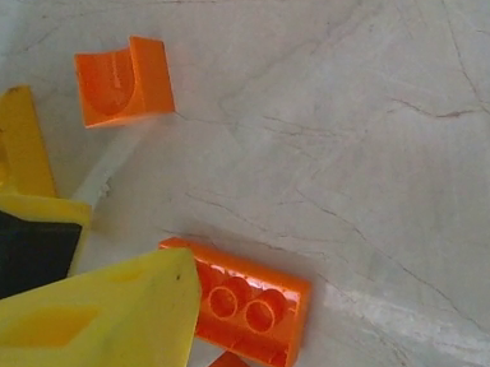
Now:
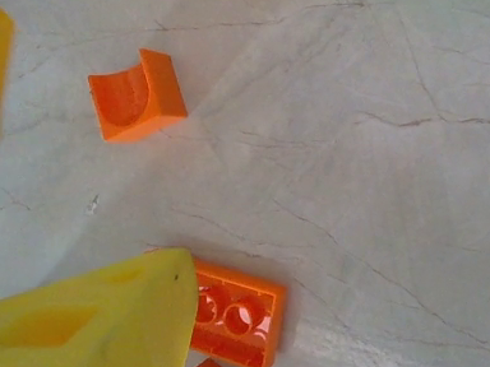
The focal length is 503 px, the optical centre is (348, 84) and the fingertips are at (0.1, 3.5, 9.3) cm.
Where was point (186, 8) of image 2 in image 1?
out of view
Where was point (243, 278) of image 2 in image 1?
[264, 272]
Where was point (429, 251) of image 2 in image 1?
[465, 252]
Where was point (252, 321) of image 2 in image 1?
[274, 317]
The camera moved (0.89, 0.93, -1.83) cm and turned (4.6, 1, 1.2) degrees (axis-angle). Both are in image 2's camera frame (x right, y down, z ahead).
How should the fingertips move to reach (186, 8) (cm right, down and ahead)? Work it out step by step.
In image 1: out of view, so can't triangulate
Depth by eye ~ 23.3 cm
Right of the camera = (x - centre x) * depth / focal length = (186 - 348) * 23.3 / 503 = -7.5 cm
Down from the camera = (y - centre y) * depth / focal length = (8 - 84) * 23.3 / 503 = -3.5 cm
Offset = (right, down, depth) - fingertips = (-7.5, -3.5, 23.3) - (0.1, 3.5, 9.3) = (-7.6, -7.0, 14.0) cm
Would the fingertips close on that exact spot? no
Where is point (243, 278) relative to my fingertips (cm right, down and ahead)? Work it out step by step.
In image 1: (264, 272)
Lens distortion: small
Corrected for the turn = (264, 272) rotated by (-4.6, -1, -1.2) degrees = (256, 322)
Parallax in y = 322 - 278 = 44 px
Pixels from centre = 322 - 84 = 238 px
Depth = (focal length * move down - pixels from centre * move ahead) / parallax = (503 * 0.93 - 238 * (-1.83)) / 44 = (467.79 - (-435.54)) / 44 = 903.33 / 44 = 20.5 cm
Right of the camera = (x - centre x) * depth / focal length = (243 - 348) * 20.5 / 503 = -4.3 cm
Down from the camera = (y - centre y) * depth / focal length = (278 - 84) * 20.5 / 503 = 7.9 cm
Offset = (right, down, depth) - fingertips = (-4.3, 7.9, 20.5) - (0.1, 3.5, 9.3) = (-4.4, 4.4, 11.2) cm
Would the fingertips close on that exact spot? no
